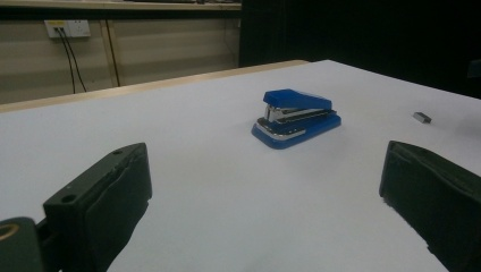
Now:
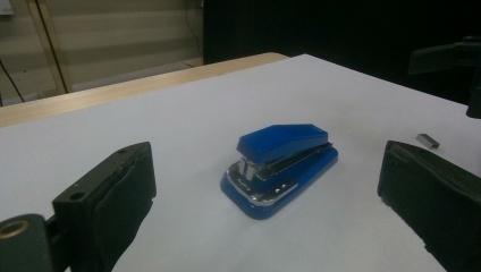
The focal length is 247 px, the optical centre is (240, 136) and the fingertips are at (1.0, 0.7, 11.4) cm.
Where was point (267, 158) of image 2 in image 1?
[283, 105]
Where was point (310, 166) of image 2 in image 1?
[317, 123]
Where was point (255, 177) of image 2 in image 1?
[275, 121]
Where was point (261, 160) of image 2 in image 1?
[278, 104]
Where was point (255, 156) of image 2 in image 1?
[274, 102]
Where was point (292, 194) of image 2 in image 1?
[302, 137]
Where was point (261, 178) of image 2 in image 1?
[278, 122]
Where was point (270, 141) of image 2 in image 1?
[285, 94]
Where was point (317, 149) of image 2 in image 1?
[322, 112]
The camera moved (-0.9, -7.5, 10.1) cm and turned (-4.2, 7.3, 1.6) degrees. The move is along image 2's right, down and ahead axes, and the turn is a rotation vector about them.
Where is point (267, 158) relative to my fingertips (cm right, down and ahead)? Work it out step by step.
In image 1: (283, 105)
Lens distortion: small
With the camera's turn undone = (283, 105) rotated by (4.2, -7.3, -1.6) degrees = (250, 86)
Parallax in y = 86 − 158 = -72 px
Pixels from centre = 86 − 136 = -50 px
Depth = (focal length × move down − pixels from centre × move ahead) / parallax = (247 × (-7.5) − (-50) × 10.1) / (-72) = (-1852.5 − (-505)) / (-72) = -1347.5 / (-72) = 18.7 cm
Right of the camera = (x − centre x) × depth / focal length = (267 − 240) × 18.7 / 247 = 2.0 cm
Down from the camera = (y − centre y) × depth / focal length = (158 − 136) × 18.7 / 247 = 1.7 cm
From the fingertips = (right, down, depth) − fingertips = (2.0, 1.7, 18.7) − (1.0, 0.7, 11.4) = (1.0, 1.0, 7.3) cm
Between the fingers? no
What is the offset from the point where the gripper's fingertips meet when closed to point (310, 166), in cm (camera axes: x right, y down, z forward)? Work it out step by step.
In image 1: (317, 123)
Lens distortion: small
With the camera's turn undone = (317, 123) rotated by (4.2, -7.3, -1.6) degrees = (283, 104)
Parallax in y = 104 − 166 = -62 px
Pixels from centre = 104 − 136 = -32 px
Depth = (focal length × move down − pixels from centre × move ahead) / parallax = (247 × (-7.5) − (-32) × 10.1) / (-62) = (-1852.5 − (-323.2)) / (-62) = -1529.3 / (-62) = 24.7 cm
Right of the camera = (x − centre x) × depth / focal length = (310 − 240) × 24.7 / 247 = 7.0 cm
Down from the camera = (y − centre y) × depth / focal length = (166 − 136) × 24.7 / 247 = 3.0 cm
From the fingertips = (right, down, depth) − fingertips = (7.0, 3.0, 24.7) − (1.0, 0.7, 11.4) = (6.0, 2.3, 13.3) cm
Between the fingers? no
